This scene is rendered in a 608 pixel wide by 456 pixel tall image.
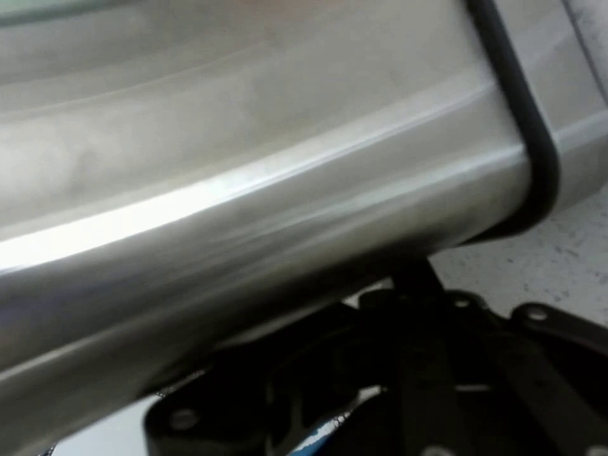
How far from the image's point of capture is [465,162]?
0.11 metres

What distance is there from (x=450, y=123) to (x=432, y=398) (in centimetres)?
6.0

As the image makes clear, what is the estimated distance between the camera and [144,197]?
81mm

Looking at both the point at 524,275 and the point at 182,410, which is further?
the point at 524,275

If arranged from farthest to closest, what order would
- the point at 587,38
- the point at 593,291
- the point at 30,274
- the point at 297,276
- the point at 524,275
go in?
the point at 524,275, the point at 593,291, the point at 587,38, the point at 297,276, the point at 30,274

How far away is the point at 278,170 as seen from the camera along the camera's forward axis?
0.294ft

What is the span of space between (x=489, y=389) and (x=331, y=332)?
36 mm

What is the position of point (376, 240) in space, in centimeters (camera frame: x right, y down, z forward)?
(1.6, 0.3, 10.2)

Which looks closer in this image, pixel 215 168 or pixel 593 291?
pixel 215 168

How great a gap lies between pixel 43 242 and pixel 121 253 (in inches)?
0.46

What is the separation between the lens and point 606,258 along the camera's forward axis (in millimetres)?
148

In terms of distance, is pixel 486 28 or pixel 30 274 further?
pixel 486 28

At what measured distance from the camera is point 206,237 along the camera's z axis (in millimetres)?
84

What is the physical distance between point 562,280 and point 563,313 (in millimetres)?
54

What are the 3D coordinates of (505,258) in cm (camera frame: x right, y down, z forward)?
(8.1, 1.2, 18.5)

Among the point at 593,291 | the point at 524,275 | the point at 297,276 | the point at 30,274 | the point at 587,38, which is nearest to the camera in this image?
the point at 30,274

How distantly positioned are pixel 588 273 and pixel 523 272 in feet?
0.09

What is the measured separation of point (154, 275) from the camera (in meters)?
0.08

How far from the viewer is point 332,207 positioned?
0.09 metres

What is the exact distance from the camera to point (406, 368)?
0.298ft

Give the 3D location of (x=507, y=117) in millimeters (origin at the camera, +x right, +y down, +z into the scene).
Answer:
(50, -27, 112)

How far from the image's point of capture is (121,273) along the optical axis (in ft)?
0.26
